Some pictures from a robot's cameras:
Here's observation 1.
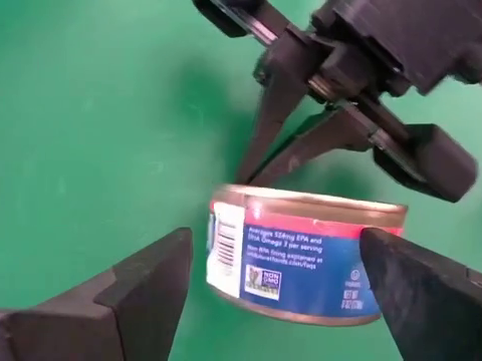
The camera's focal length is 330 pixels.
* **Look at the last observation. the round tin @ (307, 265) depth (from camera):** 10.8 centimeters
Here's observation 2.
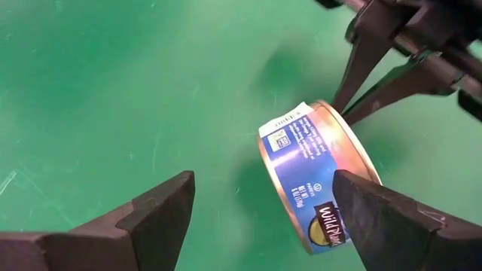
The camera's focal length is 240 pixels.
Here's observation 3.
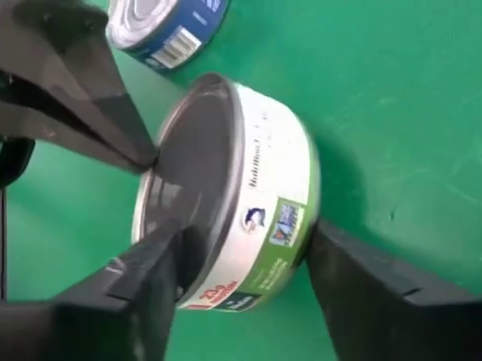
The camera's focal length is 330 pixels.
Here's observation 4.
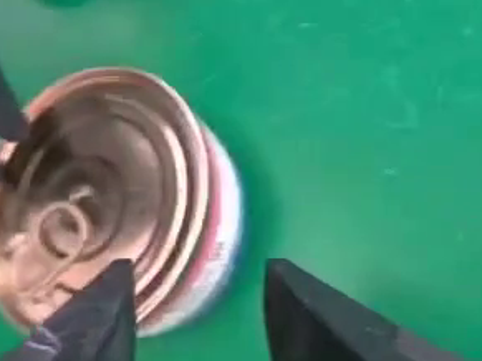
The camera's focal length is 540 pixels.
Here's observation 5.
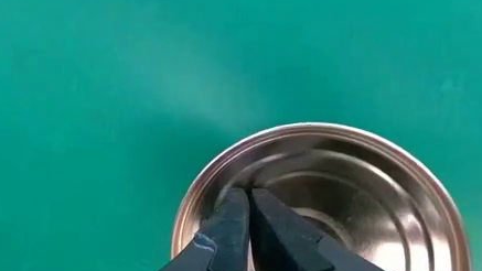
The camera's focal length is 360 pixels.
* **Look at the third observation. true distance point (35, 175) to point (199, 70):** 22.3 centimeters
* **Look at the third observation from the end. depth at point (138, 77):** 23.8 centimeters
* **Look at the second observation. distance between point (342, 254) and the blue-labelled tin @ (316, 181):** 10.8 centimeters
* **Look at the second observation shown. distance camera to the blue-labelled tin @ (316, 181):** 11.3 centimeters
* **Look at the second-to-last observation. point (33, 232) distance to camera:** 16.3 centimeters
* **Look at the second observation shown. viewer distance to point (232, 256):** 17.5 centimeters
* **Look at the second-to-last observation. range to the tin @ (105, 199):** 15.9 centimeters
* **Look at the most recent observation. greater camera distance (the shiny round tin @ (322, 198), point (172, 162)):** point (172, 162)
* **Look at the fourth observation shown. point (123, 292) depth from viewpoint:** 8.6 centimeters
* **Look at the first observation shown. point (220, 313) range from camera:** 18.7 centimeters
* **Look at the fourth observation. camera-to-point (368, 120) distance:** 17.9 centimeters
